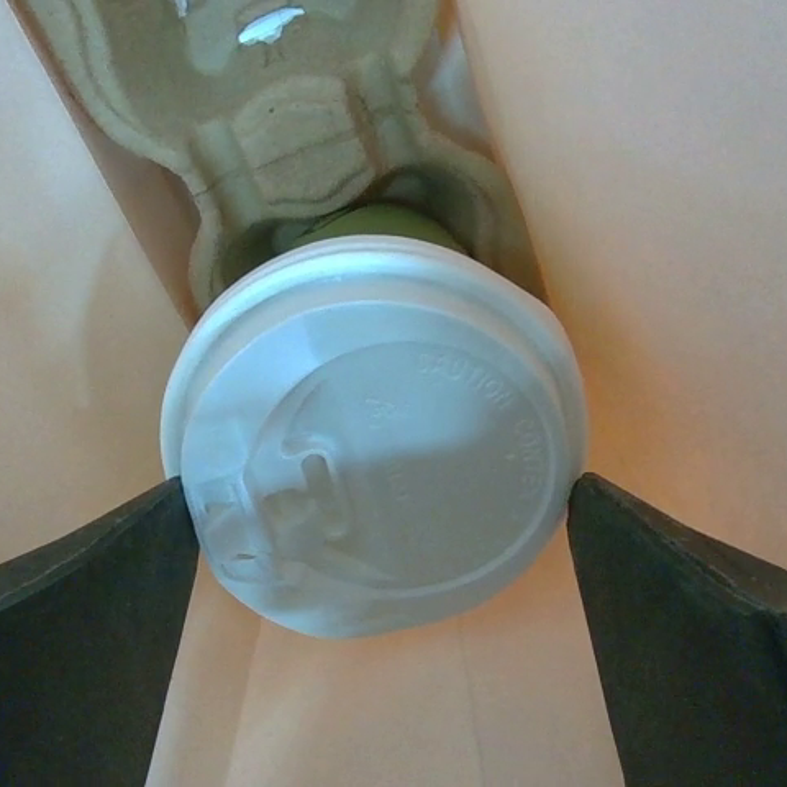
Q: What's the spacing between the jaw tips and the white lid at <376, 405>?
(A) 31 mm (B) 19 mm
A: A
